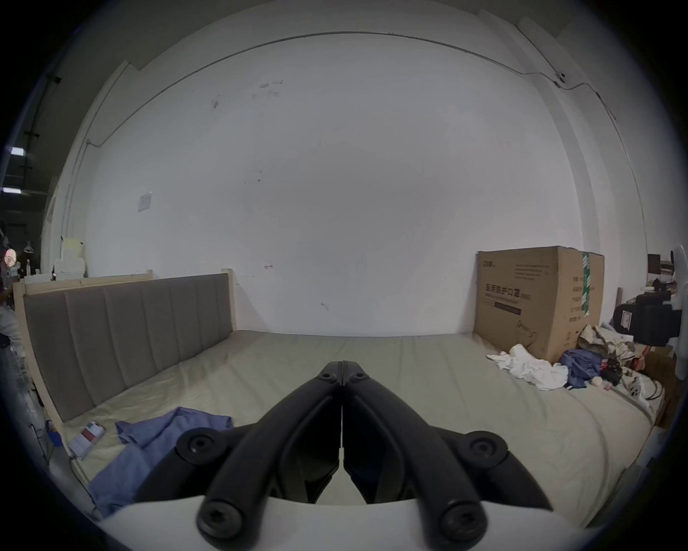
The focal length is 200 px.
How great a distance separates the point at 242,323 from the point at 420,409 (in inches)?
44.13

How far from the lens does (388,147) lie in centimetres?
106.2

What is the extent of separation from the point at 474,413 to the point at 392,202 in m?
1.05

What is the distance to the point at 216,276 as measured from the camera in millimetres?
1004

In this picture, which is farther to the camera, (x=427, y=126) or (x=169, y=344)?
(x=427, y=126)

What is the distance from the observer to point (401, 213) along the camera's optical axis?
108.7 cm

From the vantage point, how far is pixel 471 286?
1.08m

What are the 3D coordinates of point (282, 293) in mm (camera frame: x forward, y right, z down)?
(1155, -362, 99)

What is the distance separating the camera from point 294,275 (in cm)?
114.5

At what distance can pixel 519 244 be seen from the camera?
1040mm

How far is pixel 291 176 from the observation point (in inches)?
43.70

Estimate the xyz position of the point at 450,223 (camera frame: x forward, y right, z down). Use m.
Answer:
(1.070, 0.626, -0.312)

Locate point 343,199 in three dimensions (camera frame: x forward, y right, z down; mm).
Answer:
(1102, -6, -432)

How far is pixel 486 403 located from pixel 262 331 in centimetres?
117.4

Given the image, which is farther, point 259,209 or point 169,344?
point 259,209

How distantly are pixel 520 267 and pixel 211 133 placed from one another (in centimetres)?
216.3

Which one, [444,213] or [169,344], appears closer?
[169,344]

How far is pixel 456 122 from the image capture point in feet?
3.31

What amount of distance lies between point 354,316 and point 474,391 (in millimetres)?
747

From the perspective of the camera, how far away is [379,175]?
1.08 m

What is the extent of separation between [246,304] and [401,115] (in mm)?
1586
